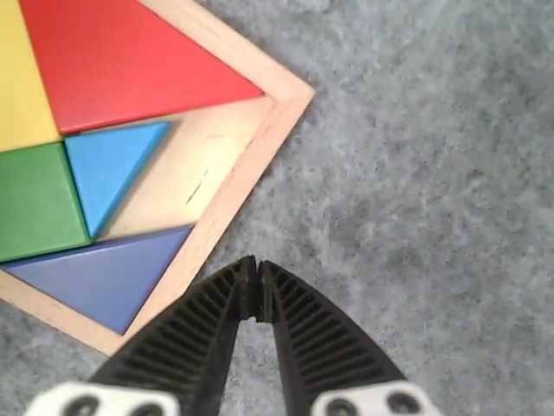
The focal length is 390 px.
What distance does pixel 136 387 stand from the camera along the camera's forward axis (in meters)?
0.077

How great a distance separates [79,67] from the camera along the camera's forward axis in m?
0.125

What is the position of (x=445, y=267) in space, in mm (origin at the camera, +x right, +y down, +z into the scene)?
(64, 23, 156)

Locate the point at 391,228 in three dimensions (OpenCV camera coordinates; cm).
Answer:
(4.1, 0.8, 15.1)

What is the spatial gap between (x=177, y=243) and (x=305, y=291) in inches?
2.09

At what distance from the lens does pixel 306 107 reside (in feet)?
0.462

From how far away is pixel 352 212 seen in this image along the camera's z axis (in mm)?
149

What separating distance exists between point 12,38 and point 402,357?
0.596 feet

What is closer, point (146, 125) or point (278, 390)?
point (146, 125)

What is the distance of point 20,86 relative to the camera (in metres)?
0.125

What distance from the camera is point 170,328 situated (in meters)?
0.094

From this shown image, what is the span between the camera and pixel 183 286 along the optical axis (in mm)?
142

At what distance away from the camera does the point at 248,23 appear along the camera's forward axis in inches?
5.29

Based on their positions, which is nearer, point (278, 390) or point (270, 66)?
point (270, 66)

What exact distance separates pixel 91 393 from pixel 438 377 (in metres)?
0.142

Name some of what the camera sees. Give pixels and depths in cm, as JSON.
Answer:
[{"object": "large red triangle", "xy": [130, 60], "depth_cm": 12.5}, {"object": "violet-blue triangle", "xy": [104, 277], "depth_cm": 14.0}, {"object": "green square", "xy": [34, 199], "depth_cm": 13.3}, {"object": "small light-blue triangle", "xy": [108, 170], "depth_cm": 13.3}]

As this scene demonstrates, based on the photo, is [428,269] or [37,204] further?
[428,269]

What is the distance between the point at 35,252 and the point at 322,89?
116mm
